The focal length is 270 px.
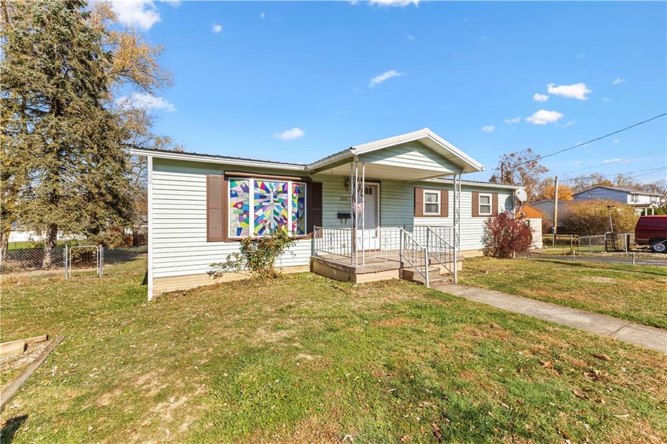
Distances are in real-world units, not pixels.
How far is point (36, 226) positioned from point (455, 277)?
1405 cm

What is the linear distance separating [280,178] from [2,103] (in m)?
11.0

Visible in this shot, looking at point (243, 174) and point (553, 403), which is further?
point (243, 174)

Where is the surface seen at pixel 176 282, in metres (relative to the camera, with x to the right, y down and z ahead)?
(-3.77, 1.44, 6.56)

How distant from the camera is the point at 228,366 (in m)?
3.05

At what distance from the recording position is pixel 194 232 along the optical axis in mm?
6738

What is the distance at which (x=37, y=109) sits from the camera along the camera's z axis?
10.6 m

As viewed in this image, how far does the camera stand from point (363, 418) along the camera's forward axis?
222 centimetres

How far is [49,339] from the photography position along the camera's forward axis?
4086mm

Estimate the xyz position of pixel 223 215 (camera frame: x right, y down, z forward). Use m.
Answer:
(-2.81, -0.16, 6.96)

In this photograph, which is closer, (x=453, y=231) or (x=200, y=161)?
(x=200, y=161)

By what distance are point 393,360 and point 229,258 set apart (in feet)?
17.3

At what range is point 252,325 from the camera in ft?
14.0

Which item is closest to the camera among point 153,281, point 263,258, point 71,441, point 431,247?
point 71,441

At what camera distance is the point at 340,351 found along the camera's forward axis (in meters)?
3.35

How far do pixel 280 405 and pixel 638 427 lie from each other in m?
2.80

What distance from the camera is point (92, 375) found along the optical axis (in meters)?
3.01

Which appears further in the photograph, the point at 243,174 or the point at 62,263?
the point at 62,263

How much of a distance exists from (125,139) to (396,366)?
48.9 feet

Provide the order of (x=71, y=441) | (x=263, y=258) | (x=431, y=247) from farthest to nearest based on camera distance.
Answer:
(x=431, y=247) → (x=263, y=258) → (x=71, y=441)

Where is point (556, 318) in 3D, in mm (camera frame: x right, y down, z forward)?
(3601, 1561, 4418)

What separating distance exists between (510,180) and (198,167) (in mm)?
33888

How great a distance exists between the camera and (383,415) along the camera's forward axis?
2.25m
